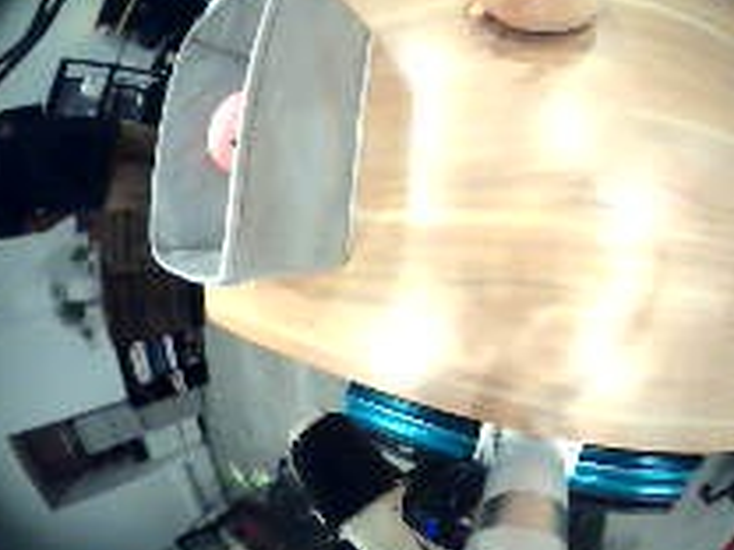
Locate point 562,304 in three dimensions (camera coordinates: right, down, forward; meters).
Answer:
(0.175, 0.026, 0.204)

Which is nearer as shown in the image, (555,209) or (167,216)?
(555,209)

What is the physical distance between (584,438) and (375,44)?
0.51 metres

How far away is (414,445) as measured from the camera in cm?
38.3

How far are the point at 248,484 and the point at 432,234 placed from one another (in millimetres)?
3332

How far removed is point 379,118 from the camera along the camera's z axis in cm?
28.3

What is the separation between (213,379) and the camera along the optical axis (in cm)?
224.1

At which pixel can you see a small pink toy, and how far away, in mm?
(224,125), 287 mm

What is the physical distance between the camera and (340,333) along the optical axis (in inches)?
13.41

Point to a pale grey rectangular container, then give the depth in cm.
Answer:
(284, 114), 19.9 cm

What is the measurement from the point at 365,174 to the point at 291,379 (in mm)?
1571

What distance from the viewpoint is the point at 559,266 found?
20.4 centimetres

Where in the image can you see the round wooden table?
(584, 220)

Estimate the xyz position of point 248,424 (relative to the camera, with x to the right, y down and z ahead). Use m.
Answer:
(-1.021, 1.288, 1.987)

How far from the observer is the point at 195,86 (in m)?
0.29

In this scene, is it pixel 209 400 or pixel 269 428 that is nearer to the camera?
pixel 269 428

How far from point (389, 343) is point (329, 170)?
0.20 m

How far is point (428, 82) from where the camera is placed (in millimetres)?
247

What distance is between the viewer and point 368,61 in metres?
0.28

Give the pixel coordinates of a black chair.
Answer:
(347, 470)

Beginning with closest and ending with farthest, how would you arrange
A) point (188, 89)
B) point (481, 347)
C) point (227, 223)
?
point (227, 223), point (481, 347), point (188, 89)
